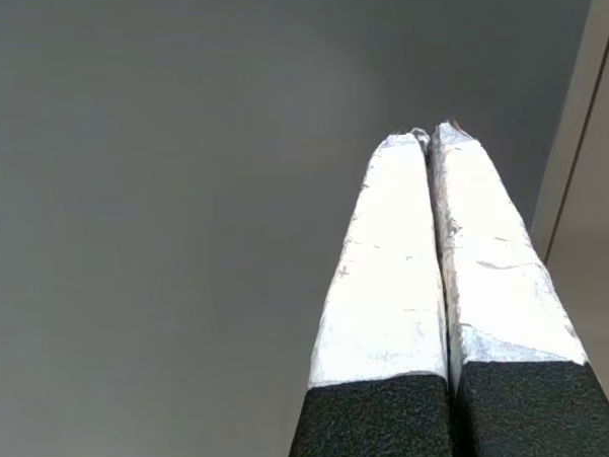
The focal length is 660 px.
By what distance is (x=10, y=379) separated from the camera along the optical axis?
64.2 centimetres

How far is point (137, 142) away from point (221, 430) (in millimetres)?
410

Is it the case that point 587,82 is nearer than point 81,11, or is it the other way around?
point 81,11

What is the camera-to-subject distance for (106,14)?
1.062ft

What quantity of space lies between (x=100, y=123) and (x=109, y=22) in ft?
0.228

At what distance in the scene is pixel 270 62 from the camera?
33.9cm

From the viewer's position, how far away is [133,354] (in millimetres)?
587

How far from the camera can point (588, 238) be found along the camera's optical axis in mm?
557

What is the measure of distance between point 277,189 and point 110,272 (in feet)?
0.513

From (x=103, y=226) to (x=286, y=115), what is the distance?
0.162 metres

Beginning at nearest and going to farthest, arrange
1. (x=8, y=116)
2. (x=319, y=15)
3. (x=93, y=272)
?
(x=319, y=15) < (x=8, y=116) < (x=93, y=272)

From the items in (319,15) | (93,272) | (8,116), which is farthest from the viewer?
(93,272)

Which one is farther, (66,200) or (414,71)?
(66,200)

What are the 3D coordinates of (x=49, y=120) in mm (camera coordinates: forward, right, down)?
(379, -142, -61)

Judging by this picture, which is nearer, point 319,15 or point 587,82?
point 319,15

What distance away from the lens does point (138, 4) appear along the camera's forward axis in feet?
1.045

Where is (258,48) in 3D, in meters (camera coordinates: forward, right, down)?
(0.333, -0.023, -0.092)

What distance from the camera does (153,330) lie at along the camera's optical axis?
0.553m

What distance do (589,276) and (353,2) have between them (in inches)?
16.08

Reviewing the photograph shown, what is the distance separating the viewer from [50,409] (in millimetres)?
687

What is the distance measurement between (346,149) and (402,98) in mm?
49

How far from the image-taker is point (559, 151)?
0.482 metres

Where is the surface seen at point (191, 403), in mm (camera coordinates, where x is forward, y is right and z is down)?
(658, -107, 168)
